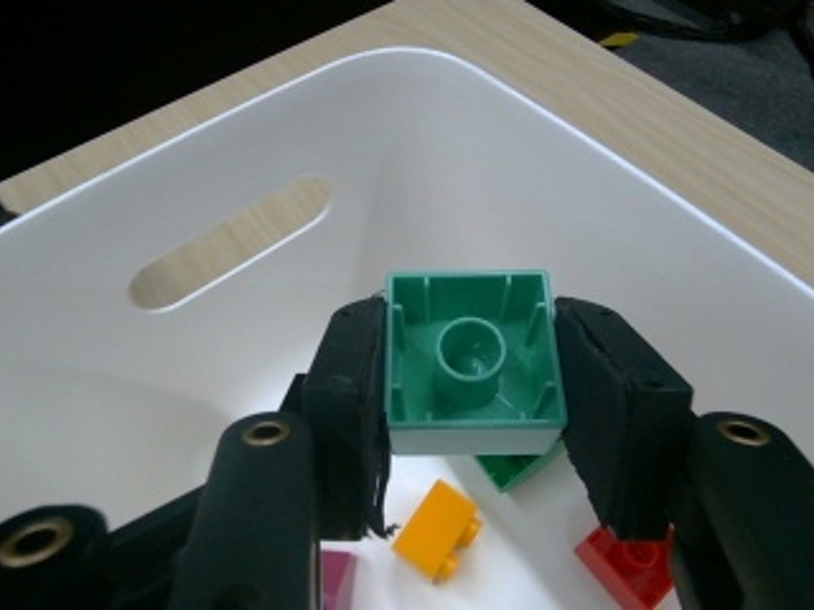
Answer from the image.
**Question:** The red brick located at (x=627, y=562) from the white bin located at (x=39, y=369), distance (centimetres)?
**Answer:** 21.4 cm.

**Question:** More than 6 cm wide: is that true of the orange brick located at (x=438, y=527)?
**Answer:** Nope.

**Question:** Is the orange brick located at (x=438, y=527) farther from the camera than the white bin located at (x=39, y=369), or is it the other way around?
**Answer:** The orange brick.

